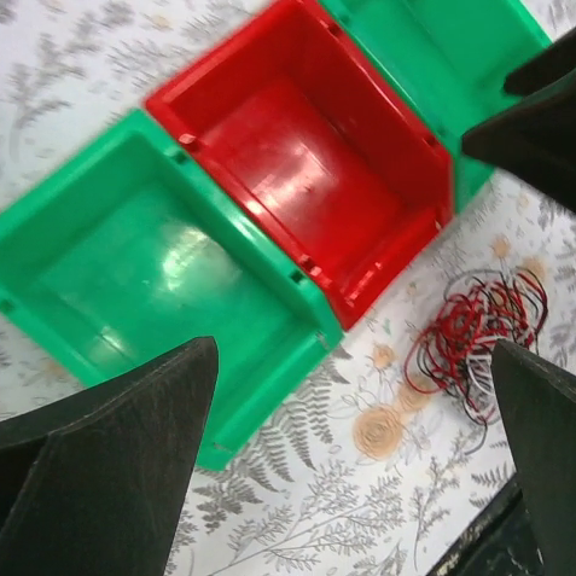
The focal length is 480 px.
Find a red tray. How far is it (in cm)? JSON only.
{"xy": [286, 114], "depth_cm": 34.6}
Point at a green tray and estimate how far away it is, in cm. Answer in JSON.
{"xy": [124, 259], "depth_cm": 31.2}
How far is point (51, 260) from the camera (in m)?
0.297
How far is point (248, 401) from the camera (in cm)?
29.1
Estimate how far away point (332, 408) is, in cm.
35.3
